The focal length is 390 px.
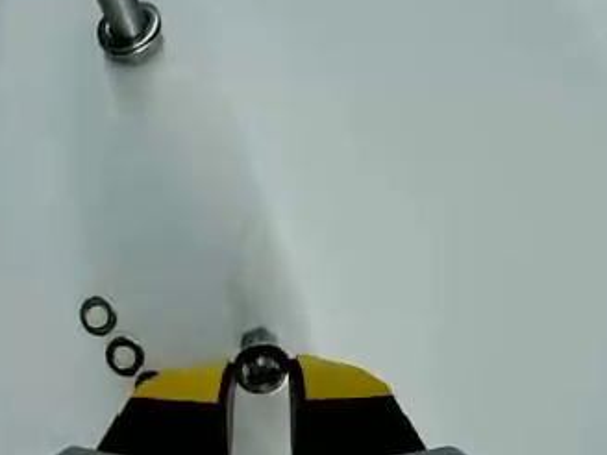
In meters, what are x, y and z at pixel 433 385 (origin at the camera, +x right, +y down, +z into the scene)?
(0.069, 0.082, 0.182)

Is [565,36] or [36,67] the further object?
[565,36]

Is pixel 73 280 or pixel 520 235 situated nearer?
pixel 73 280

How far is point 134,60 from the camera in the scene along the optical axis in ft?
0.61

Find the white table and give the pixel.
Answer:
(426,80)

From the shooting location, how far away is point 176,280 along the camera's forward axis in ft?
0.57

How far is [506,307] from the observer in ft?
0.64

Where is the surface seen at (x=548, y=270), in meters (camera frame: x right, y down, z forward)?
(0.149, 0.030, 0.202)

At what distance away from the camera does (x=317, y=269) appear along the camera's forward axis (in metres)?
0.18

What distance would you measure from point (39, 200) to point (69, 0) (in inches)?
5.49

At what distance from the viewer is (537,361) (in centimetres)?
19.2

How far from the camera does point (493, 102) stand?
21.5 cm

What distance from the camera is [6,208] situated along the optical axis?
0.17 meters

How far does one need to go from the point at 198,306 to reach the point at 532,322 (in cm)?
18.3

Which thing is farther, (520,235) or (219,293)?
(520,235)

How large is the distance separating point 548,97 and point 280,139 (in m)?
0.19

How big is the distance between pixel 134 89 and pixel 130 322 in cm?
12.2

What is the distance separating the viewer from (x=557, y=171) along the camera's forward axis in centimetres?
21.5
